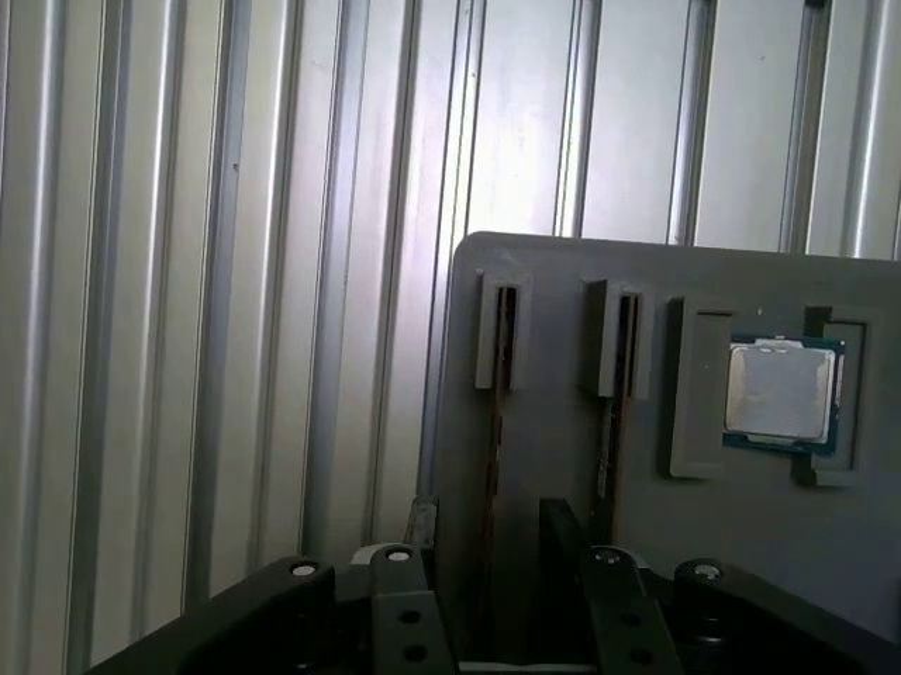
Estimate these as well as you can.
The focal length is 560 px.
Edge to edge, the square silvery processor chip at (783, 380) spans 1.3 inches.
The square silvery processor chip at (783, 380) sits 6.9 inches from the camera.
